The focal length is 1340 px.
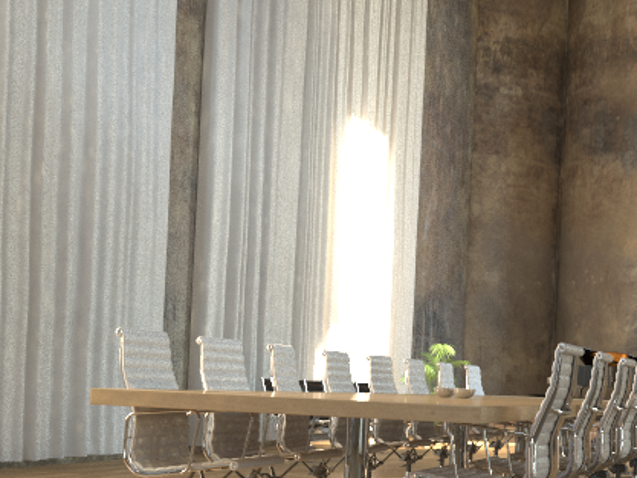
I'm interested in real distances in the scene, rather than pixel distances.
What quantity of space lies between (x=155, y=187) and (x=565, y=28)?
15517mm

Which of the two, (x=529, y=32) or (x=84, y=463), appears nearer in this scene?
(x=84, y=463)

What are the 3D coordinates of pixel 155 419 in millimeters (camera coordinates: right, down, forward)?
(-712, 788, 5913)

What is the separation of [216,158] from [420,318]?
343 inches

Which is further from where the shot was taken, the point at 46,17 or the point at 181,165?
the point at 181,165

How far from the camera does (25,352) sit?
11.0m

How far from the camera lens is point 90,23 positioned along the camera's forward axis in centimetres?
1214

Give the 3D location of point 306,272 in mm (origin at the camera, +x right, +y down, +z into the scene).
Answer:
(-146, 425, 16900)

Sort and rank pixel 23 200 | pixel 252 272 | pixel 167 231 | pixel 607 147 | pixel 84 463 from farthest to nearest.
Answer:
pixel 607 147 → pixel 252 272 → pixel 167 231 → pixel 84 463 → pixel 23 200

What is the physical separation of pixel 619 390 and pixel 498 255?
18.7 m

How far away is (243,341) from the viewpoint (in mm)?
15200

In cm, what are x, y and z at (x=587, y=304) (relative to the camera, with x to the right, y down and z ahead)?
(502, 120, 2484)

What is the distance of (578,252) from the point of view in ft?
82.9

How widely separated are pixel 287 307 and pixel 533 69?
11483 millimetres

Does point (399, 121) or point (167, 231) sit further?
point (399, 121)

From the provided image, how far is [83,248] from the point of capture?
11.9 m

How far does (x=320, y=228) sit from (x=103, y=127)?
17.8 ft

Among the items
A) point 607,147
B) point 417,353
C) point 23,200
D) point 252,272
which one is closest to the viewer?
point 23,200

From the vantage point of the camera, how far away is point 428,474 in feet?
17.4

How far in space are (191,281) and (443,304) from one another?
399 inches

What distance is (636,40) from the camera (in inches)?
972

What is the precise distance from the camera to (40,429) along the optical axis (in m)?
11.3

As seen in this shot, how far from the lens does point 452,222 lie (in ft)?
79.8
